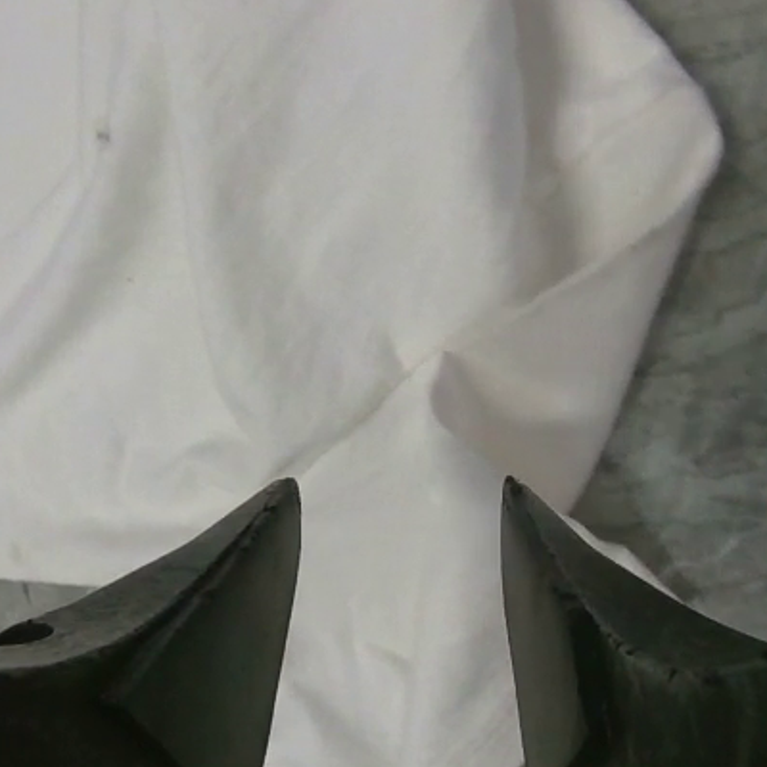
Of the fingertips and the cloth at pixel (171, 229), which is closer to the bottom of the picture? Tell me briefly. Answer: The fingertips are nearer the bottom of the picture than the cloth at pixel (171, 229).
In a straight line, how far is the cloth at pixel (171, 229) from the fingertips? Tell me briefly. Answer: Around 133 mm to the cloth at pixel (171, 229).
